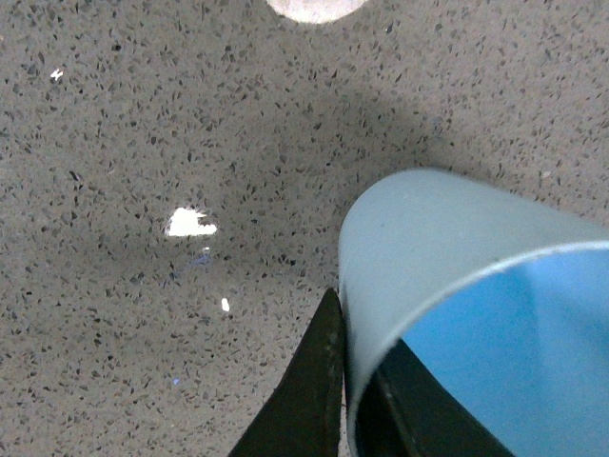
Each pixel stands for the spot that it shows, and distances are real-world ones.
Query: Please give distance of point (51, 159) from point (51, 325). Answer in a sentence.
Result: Measured in 3D, the distance from point (51, 159) to point (51, 325) is 62 mm.
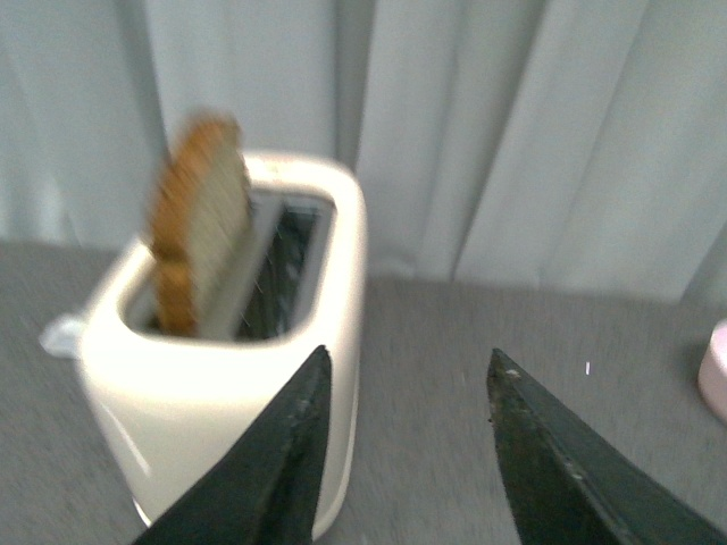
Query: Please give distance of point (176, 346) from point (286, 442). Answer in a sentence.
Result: Measured in 3D, the distance from point (176, 346) to point (286, 442) is 151 mm.
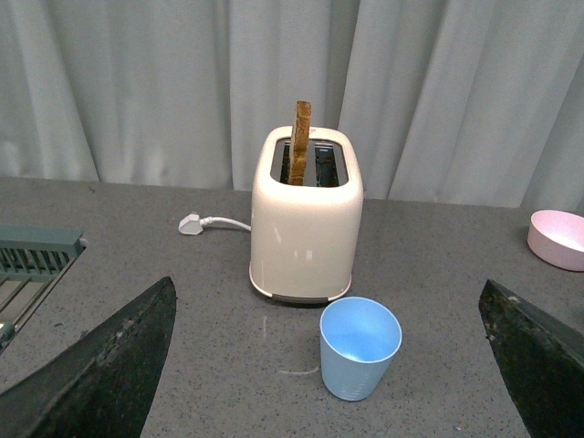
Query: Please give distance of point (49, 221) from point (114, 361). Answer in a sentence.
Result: Measured in 3D, the distance from point (49, 221) to point (114, 361) is 671 mm.
